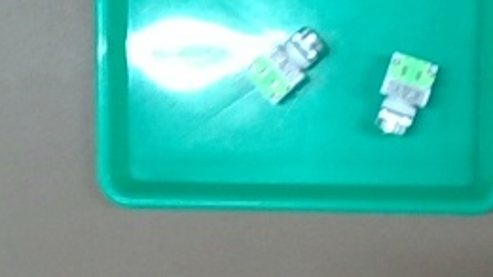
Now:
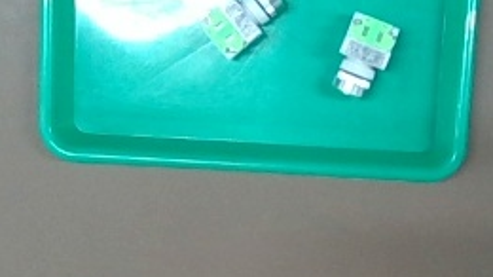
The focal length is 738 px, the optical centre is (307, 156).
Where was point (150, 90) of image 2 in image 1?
[201, 136]
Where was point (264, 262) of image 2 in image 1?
out of view
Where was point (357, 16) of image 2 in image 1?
[396, 56]
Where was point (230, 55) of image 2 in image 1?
[275, 100]
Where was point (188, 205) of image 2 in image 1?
[240, 246]
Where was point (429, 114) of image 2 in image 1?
[472, 148]
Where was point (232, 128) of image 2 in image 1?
[280, 169]
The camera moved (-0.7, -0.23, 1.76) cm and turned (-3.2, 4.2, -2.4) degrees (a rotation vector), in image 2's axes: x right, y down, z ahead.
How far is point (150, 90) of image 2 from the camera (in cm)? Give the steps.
Same point in image 1: (201, 136)
Lens distortion: small
Without the rotation = (201, 136) rotated by (3.2, -4.2, 2.4) degrees = (146, 88)
Disparity in x = 146 - 150 = -4 px, too small to triangulate
Depth: about 59.8 cm
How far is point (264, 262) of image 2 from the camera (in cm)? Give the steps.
Same point in image 1: out of view, so can't triangulate
Depth: about 61.7 cm
